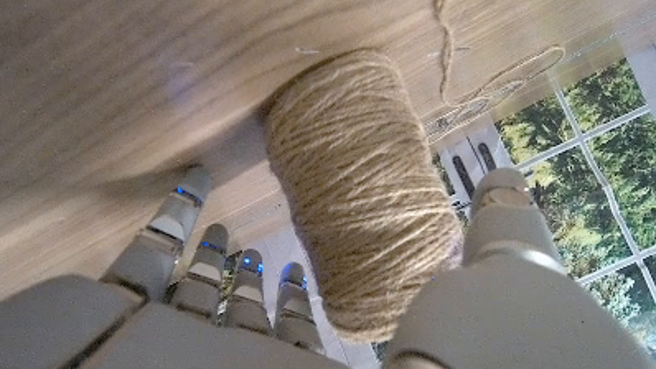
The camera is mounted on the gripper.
**Work out whether pixel (96, 94) or the spool at pixel (358, 205) is the more distant one. Return JSON.**
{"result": "spool at pixel (358, 205)"}

**Work out whether pixel (401, 239) or pixel (510, 157) is the more distant one. Return JSON.**
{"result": "pixel (510, 157)"}

**Work out whether pixel (607, 98) or pixel (17, 43) is the more distant one. Return JSON.**
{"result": "pixel (607, 98)"}

**Work out whether pixel (5, 121) or pixel (379, 236) is the more distant one. Return JSON.**
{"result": "pixel (379, 236)"}

**Estimate, in the real 3D scene, the distance from the spool at pixel (358, 205) to pixel (510, 157). Answer in millimeters. Return JSON.**
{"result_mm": 604}

**Please give distance of pixel (96, 94) from pixel (607, 98). Answer in millimeters. Return JSON.**
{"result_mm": 789}

